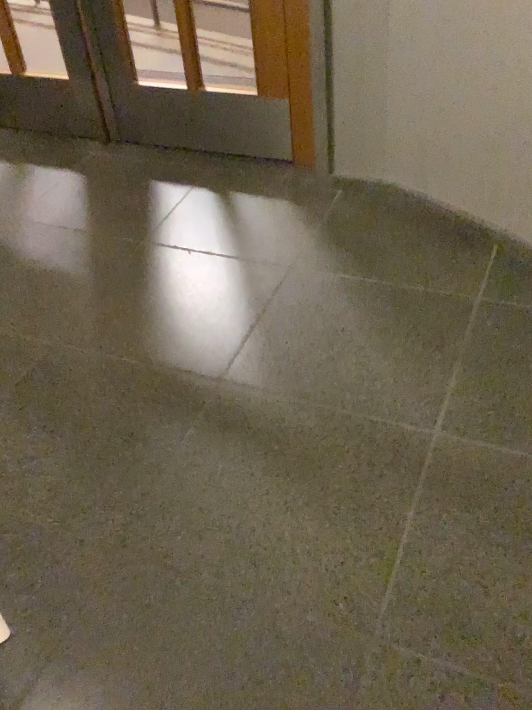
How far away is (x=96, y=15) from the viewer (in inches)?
135

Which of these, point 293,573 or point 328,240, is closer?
point 293,573

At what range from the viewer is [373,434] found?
2.23 m

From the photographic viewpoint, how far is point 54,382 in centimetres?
252

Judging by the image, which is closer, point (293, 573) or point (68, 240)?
point (293, 573)

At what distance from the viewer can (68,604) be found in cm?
189

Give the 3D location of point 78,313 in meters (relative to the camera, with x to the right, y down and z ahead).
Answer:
(-0.72, -0.16, 2.80)

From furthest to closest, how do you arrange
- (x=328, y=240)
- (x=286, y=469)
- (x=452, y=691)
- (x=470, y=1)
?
(x=328, y=240) → (x=470, y=1) → (x=286, y=469) → (x=452, y=691)

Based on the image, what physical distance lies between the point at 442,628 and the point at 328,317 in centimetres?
120

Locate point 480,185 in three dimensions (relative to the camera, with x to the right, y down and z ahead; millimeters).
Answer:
(826, -652, 2817)

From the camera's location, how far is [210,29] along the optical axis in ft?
16.0

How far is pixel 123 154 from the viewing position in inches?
148

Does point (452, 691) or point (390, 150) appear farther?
point (390, 150)

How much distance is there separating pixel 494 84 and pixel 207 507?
68.2 inches

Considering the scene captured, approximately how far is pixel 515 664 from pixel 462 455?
0.61 metres

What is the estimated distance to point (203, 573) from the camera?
1.92 metres

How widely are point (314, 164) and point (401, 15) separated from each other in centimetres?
77

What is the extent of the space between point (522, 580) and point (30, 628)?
123cm

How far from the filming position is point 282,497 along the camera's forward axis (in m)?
2.09

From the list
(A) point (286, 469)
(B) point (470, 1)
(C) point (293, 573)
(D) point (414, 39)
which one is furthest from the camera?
(D) point (414, 39)

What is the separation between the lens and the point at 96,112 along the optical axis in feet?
12.4

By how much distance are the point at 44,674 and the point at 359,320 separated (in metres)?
1.50

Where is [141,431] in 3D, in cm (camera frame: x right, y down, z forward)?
(-39, 24, 232)
